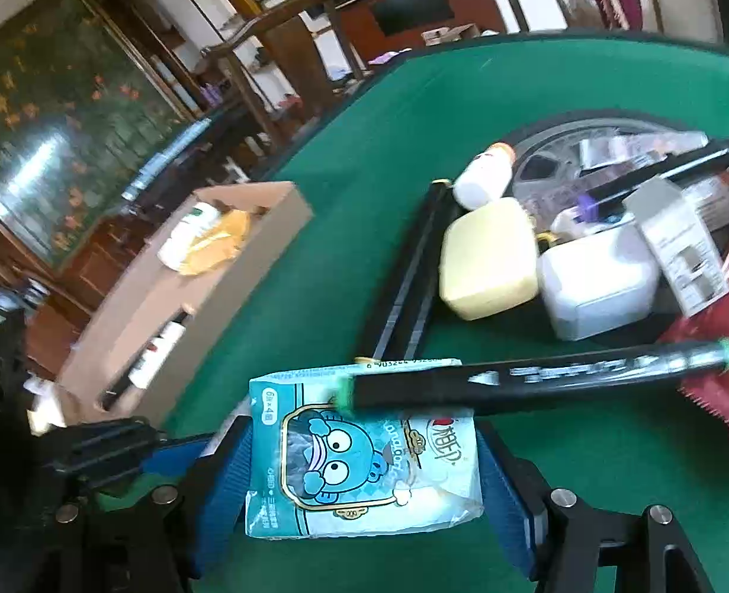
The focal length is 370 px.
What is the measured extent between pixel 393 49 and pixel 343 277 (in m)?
2.430

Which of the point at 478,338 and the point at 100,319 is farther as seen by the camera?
the point at 100,319

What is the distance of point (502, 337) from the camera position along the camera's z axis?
151mm

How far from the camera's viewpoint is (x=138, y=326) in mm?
342

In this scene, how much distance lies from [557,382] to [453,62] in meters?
0.515

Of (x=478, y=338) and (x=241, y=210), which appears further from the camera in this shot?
(x=241, y=210)

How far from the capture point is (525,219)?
0.492 ft

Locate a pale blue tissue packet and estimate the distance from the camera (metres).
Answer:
[363,450], 0.094 metres

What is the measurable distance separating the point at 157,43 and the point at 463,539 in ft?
12.098

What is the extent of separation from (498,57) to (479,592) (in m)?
0.534

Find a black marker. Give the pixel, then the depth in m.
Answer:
(538, 376), 0.090 m

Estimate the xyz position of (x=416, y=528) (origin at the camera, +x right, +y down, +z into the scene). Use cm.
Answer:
(1.5, 6.3, 8.4)

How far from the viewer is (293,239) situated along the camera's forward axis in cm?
29.3

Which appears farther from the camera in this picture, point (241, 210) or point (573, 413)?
point (241, 210)

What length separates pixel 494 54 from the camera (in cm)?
40.1

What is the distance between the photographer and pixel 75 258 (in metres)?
2.104

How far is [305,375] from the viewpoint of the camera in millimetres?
108

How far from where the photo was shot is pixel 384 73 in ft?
1.769

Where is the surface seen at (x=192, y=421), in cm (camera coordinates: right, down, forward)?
(-11.6, 8.2, 21.5)
